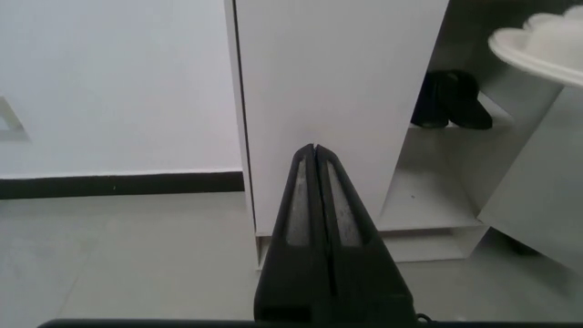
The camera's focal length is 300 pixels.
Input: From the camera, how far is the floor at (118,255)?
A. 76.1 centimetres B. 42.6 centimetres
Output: A
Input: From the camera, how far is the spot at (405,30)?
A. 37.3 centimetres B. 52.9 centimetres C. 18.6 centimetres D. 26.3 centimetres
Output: A
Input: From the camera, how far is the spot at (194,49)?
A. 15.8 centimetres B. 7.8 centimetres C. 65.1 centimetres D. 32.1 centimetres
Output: C
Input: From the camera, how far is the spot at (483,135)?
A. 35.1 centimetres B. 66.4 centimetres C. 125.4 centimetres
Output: B
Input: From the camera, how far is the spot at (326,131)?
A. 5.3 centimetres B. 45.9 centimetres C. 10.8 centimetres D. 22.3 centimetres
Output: B
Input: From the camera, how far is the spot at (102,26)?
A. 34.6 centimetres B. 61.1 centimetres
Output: B
